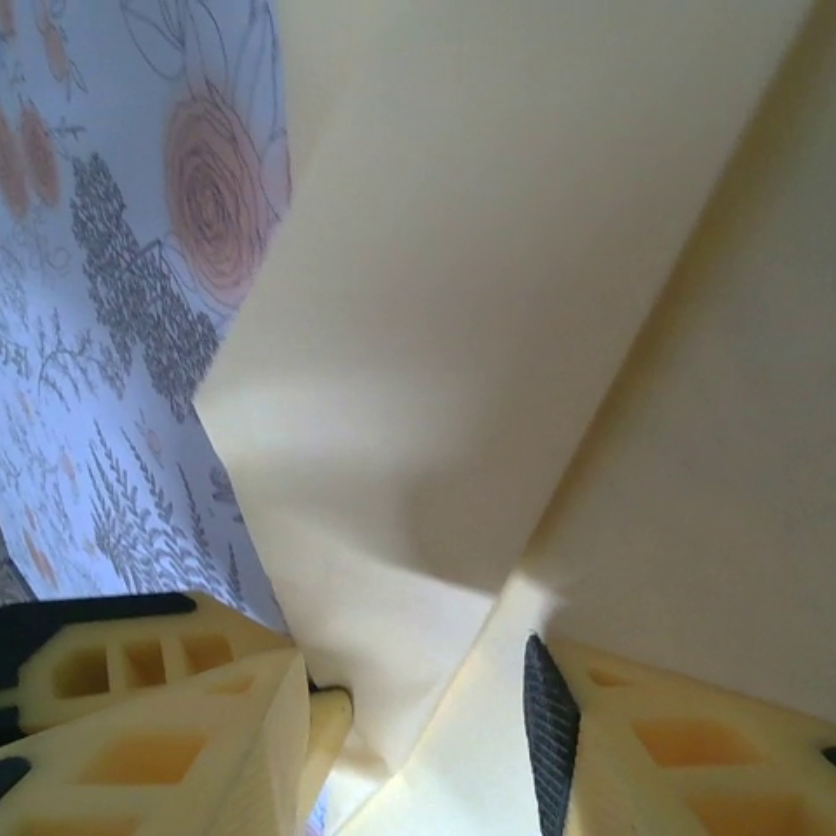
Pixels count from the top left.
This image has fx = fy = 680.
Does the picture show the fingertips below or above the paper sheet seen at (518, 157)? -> below
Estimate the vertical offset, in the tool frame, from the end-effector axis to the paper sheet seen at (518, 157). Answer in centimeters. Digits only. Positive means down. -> -6.6
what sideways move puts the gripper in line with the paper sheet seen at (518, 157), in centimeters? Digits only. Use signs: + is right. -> +1.0
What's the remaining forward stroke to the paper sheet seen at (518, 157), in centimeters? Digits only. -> 0.9
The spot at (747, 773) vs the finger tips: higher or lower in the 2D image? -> lower
